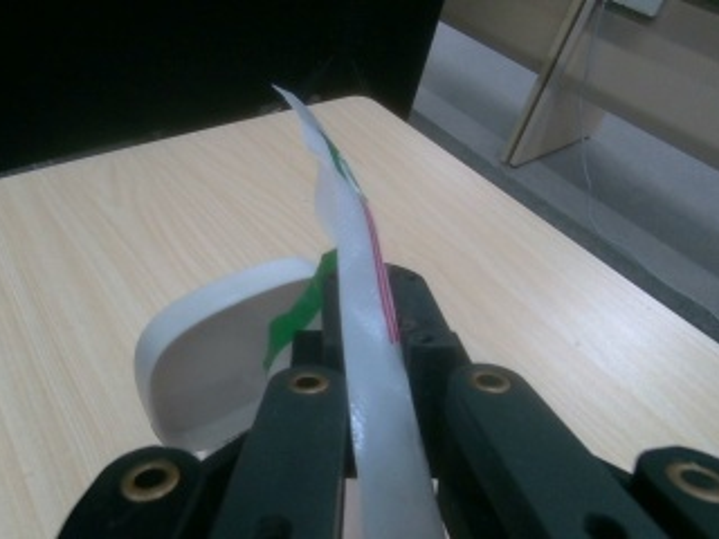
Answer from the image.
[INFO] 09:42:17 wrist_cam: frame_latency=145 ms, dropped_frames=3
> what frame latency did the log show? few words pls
145 ms
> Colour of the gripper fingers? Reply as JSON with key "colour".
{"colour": "black"}
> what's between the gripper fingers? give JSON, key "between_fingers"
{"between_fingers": "a thin white plastic sheet or packet with pink stripes"}
> The spot located at column 219, row 346 further away than point column 610, row 171? (Y/N)
N
> How far away from the viewer does point column 504, row 306 sit, in m?
0.424
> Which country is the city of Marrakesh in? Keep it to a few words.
Morocco
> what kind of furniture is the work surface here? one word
Table
